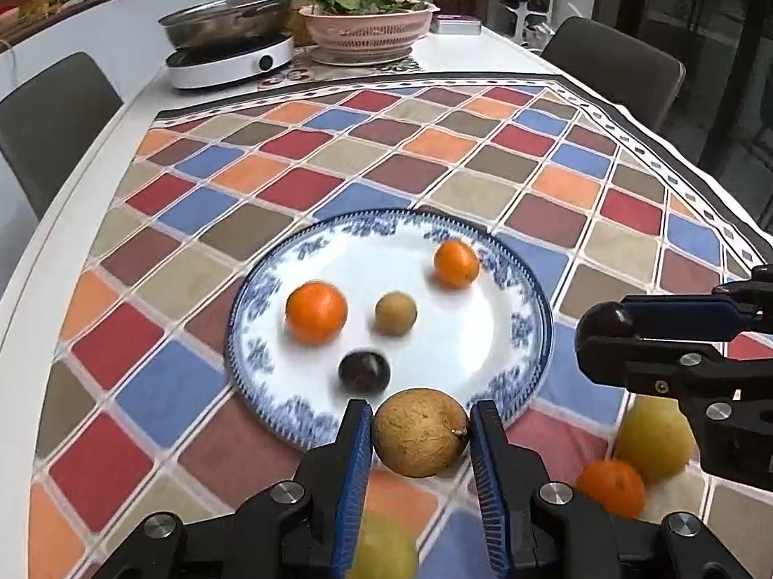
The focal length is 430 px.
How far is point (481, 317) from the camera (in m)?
0.296
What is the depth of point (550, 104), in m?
0.600
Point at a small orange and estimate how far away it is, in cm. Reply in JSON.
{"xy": [314, 306], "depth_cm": 25.8}
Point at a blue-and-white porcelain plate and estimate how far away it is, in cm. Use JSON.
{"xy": [478, 341], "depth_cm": 28.3}
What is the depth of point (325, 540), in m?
0.067
